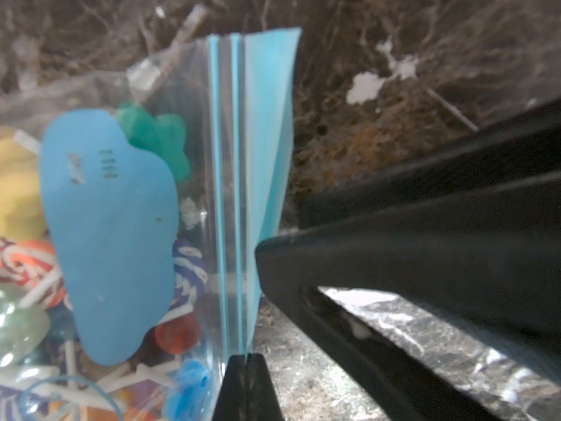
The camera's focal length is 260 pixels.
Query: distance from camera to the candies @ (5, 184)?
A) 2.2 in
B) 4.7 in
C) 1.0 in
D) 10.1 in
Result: A) 2.2 in
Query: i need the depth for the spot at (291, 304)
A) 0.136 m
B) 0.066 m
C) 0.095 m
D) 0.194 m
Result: B) 0.066 m
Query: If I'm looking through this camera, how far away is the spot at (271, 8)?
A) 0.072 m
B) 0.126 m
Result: A) 0.072 m
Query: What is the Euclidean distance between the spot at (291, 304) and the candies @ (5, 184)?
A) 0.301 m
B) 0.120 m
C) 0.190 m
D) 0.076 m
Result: D) 0.076 m
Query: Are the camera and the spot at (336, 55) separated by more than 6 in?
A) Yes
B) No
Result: B) No
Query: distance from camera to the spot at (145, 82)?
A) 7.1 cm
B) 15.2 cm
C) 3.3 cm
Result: A) 7.1 cm
